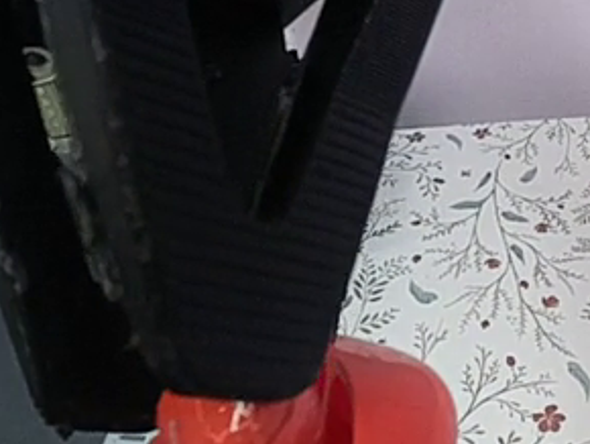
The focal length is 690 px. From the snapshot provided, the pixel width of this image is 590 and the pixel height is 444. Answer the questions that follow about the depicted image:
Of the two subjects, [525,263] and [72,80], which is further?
[525,263]

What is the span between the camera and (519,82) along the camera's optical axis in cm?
69.0

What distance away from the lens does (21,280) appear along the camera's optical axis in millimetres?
75

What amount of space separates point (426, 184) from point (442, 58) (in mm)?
174

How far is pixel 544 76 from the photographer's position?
0.681 meters

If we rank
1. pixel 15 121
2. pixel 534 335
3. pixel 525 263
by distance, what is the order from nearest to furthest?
pixel 15 121 < pixel 534 335 < pixel 525 263

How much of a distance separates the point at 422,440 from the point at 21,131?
0.062 metres

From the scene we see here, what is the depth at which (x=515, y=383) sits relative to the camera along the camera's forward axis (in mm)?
399

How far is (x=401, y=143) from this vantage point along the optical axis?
650 millimetres

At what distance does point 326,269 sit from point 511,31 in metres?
0.663

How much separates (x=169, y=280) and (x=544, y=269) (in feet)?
1.517

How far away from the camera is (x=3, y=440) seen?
0.420 meters

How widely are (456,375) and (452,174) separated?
226 millimetres

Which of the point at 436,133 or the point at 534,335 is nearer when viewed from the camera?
the point at 534,335

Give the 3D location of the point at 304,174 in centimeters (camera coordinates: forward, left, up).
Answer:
(6.5, -0.1, 0.4)

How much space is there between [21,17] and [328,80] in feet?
0.165

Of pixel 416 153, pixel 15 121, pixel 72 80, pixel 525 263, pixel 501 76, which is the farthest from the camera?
pixel 501 76

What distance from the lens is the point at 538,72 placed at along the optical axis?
680 millimetres

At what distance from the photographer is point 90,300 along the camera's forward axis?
0.081 meters

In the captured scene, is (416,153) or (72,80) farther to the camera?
(416,153)

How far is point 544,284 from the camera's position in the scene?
464mm

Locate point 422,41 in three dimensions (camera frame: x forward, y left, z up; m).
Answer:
(0.079, -0.015, 0.021)

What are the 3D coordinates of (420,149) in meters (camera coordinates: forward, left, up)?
(0.636, -0.116, 0.066)
